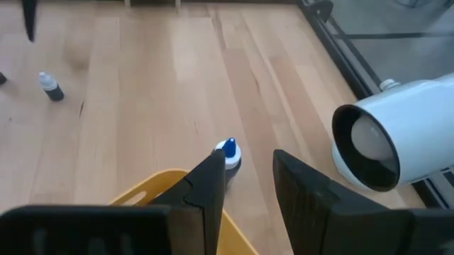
How much more must the gripper move forward for its fingers to be level with the bottle at column 50, row 85? Use a full sentence.
The remaining forward travel before the fingers are even with the bottle at column 50, row 85 is 22.5 centimeters.

Is the bottle at column 50, row 85 left or right of the gripper, and by how much? Use a full sentence.
Lining my fingers up with the bottle at column 50, row 85 takes a sideways move of 25.8 centimeters left.

